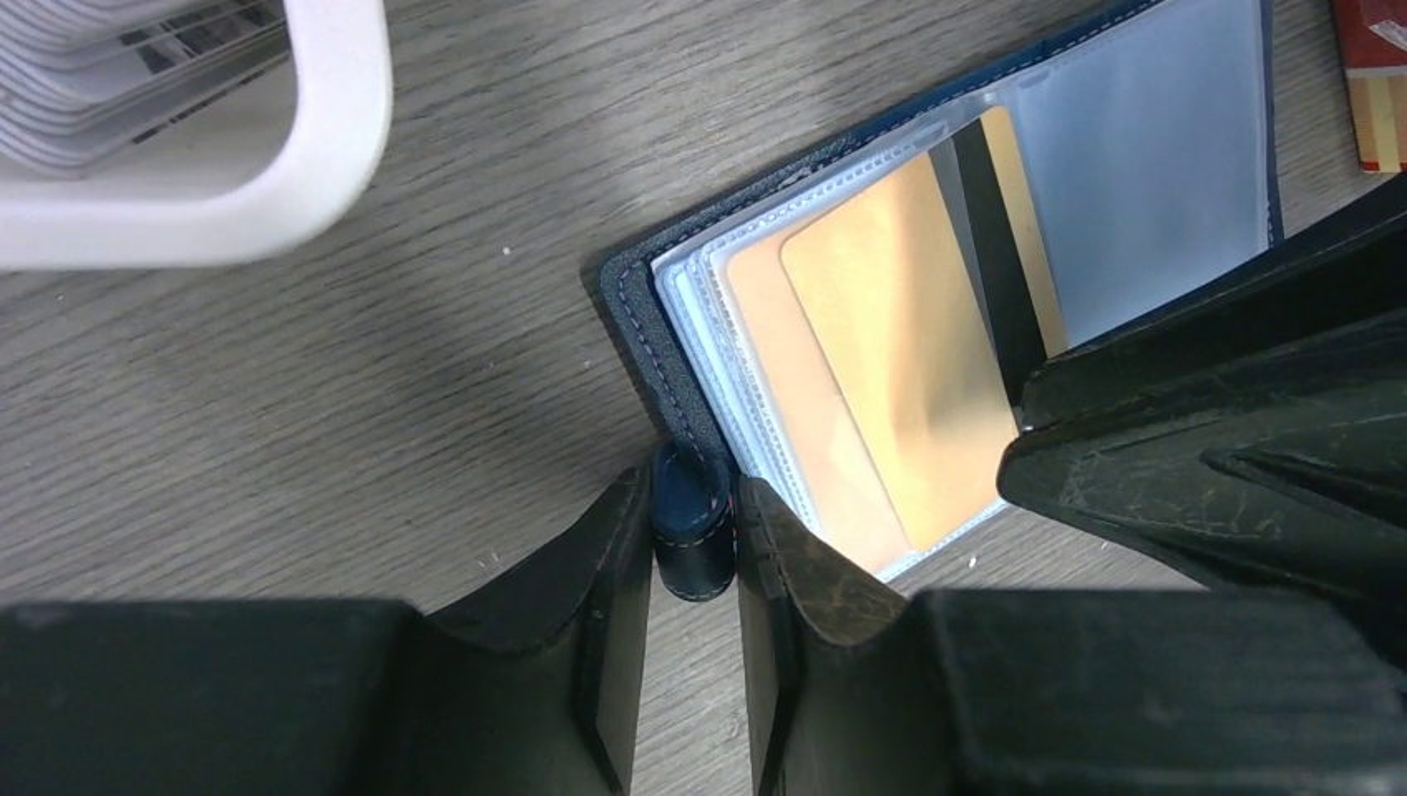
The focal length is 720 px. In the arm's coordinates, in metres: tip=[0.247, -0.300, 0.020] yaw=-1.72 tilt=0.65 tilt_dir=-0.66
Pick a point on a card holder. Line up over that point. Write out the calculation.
Card holder: at (1092, 92)
Going straight down, the gripper lands at: (688, 488)
Offset right in the picture ≈ 0.082 m
Offset up in the picture ≈ 0.079 m
Picture right, in the arm's axes = (cos(yaw), sin(yaw)) = (cos(-1.72), sin(-1.72)) = (-0.149, -0.989)
Picture up, in the arm's axes = (-sin(yaw), cos(yaw)) = (0.989, -0.149)
Move = offset right * picture right + offset up * picture up = 0.082 * (-0.149, -0.989) + 0.079 * (0.989, -0.149) = (0.066, -0.093) m
Target = tip + move = (0.247, -0.300) + (0.066, -0.093) = (0.313, -0.393) m
Length of the move = sqrt(0.066^2 + (-0.093)^2) = 0.114 m
Lined up already (within 0.02 m)? 0.114 >= 0.02, so no
